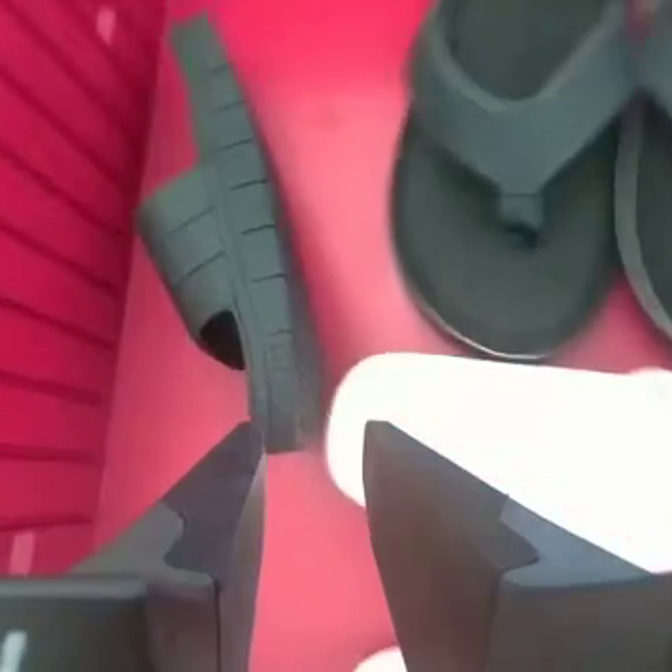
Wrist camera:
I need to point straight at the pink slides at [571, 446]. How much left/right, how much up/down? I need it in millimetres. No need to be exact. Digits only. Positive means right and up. [122, -79]
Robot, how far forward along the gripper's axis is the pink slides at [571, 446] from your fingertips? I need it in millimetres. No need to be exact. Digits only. 133
